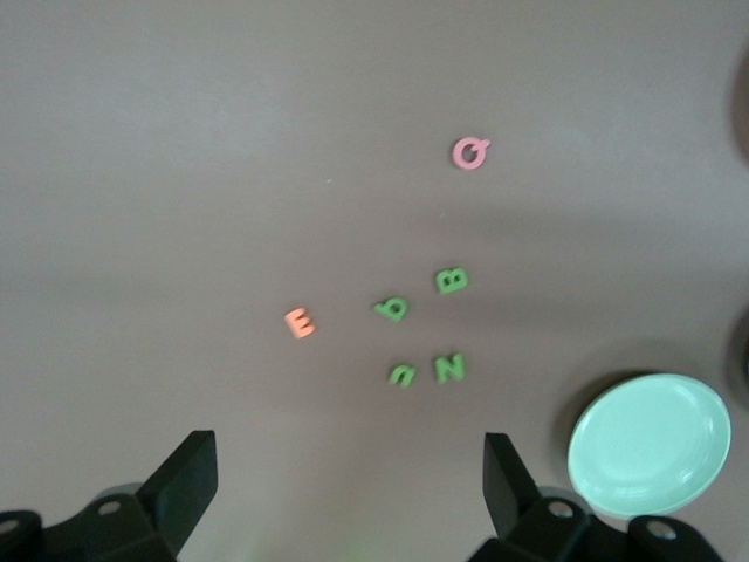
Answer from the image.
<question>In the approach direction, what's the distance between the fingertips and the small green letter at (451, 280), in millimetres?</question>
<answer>To be level with the small green letter at (451, 280), the gripper must still advance 348 mm.</answer>
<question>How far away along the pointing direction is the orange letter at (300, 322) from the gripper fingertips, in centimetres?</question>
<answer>Moving straight along its axis, the tool tip reaches the level of the orange letter at (300, 322) after 35.1 cm.</answer>
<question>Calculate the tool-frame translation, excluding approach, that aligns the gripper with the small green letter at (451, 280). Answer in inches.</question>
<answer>Aligning the claw with the small green letter at (451, 280) in the gripper's frame takes 3.6 in right and 1.5 in up.</answer>
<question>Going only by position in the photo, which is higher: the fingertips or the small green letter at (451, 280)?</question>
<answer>In the photo, the small green letter at (451, 280) appears higher than the fingertips.</answer>
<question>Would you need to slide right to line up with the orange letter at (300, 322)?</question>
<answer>no</answer>
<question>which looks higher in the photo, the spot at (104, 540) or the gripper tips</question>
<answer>In the photo, the gripper tips appear higher than the spot at (104, 540).</answer>
